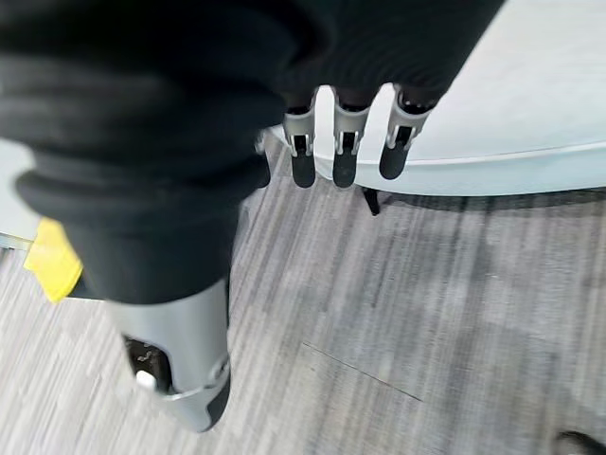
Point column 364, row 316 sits 62.6 cm from the camera.
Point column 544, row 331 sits 46.4 cm from the camera.
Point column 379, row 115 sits 34.4 cm from the camera.
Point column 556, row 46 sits 24.6 cm from the camera.
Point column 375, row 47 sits 6.0 cm from the camera.
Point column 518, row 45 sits 26.3 cm from the camera.
